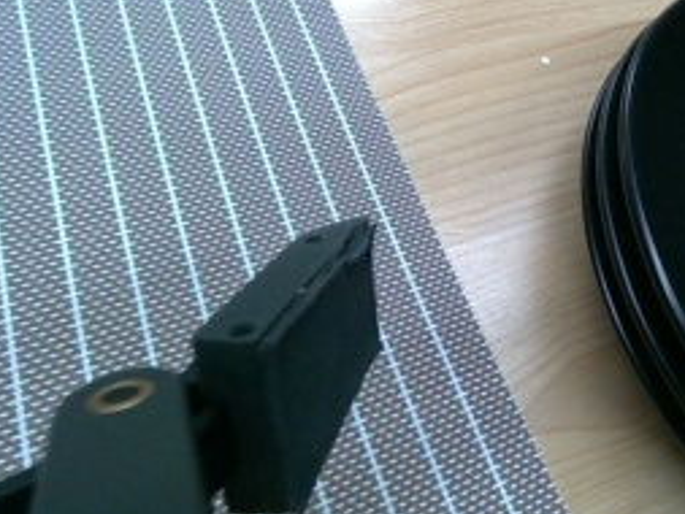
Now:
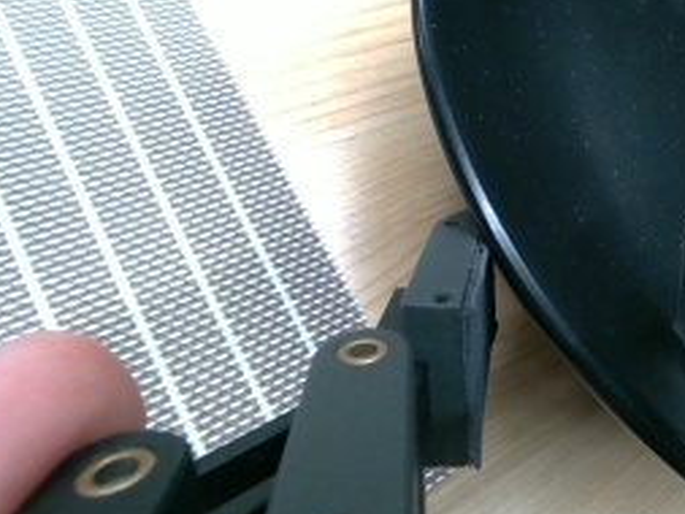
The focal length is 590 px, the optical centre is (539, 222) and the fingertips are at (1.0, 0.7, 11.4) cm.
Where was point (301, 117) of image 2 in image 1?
[460, 225]
